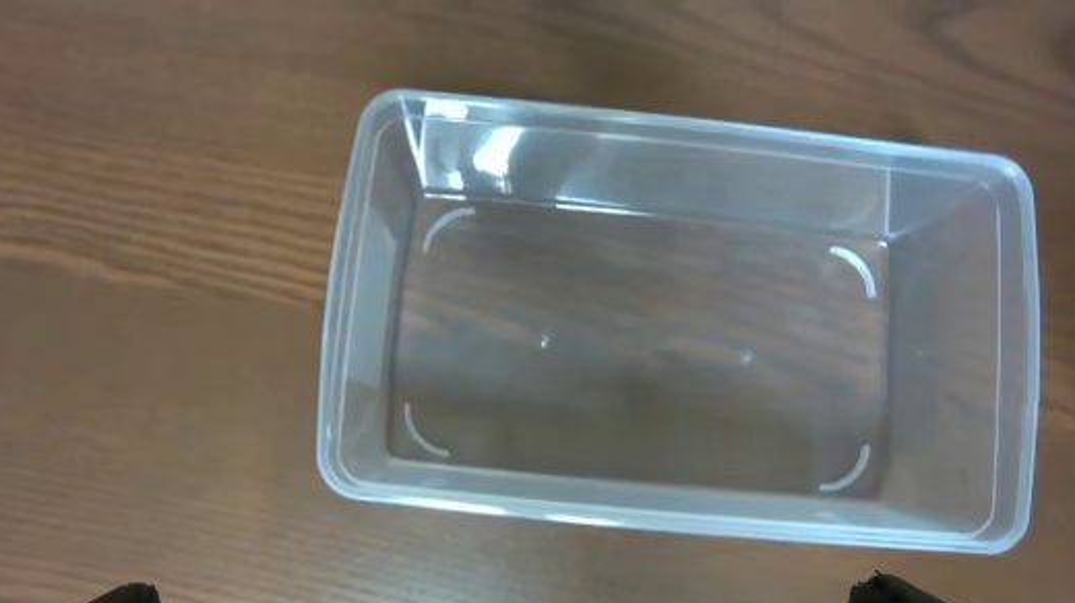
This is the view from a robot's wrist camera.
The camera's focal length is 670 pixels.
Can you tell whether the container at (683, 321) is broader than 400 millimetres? No.
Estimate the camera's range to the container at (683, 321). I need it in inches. Approx. 16 inches.
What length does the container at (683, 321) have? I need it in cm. Approx. 32 centimetres.
